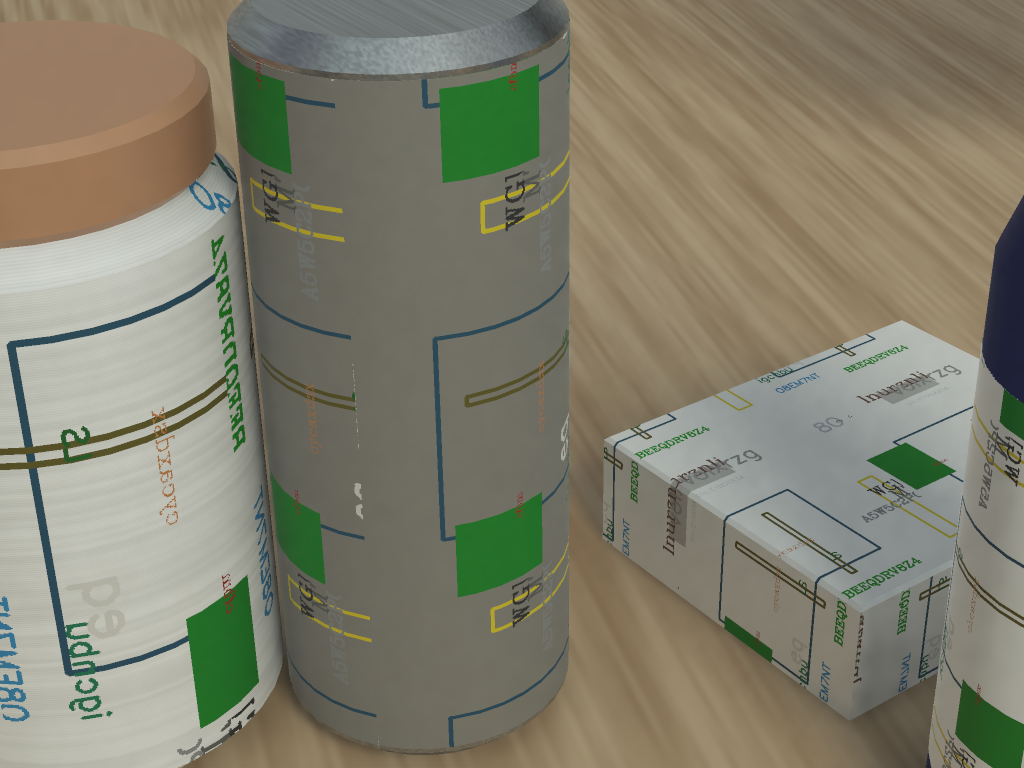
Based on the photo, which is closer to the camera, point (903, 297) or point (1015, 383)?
point (1015, 383)

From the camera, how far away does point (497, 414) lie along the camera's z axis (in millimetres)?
284

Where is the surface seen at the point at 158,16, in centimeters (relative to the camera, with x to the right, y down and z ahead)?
(-13.9, -14.4, 69.3)

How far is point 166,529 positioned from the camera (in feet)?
0.939

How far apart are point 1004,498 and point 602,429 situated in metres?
0.170

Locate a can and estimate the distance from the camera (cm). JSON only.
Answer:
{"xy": [413, 353], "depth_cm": 27.3}

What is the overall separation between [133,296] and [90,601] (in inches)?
2.10

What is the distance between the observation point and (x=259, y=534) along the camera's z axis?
31.0 cm

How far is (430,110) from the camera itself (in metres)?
0.254

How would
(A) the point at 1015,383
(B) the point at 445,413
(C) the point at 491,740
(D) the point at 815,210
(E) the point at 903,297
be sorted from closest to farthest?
(A) the point at 1015,383, (B) the point at 445,413, (C) the point at 491,740, (E) the point at 903,297, (D) the point at 815,210

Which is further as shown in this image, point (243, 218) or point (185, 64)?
point (243, 218)

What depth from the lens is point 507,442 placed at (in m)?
0.288

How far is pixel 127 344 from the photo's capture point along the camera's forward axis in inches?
10.54

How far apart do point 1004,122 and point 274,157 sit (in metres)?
0.378

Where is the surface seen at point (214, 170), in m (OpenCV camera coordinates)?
(-0.048, -0.035, 0.286)

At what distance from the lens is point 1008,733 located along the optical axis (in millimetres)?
268

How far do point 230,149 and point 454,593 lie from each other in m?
0.307

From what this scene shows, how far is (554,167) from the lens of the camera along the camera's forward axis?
27.4 centimetres
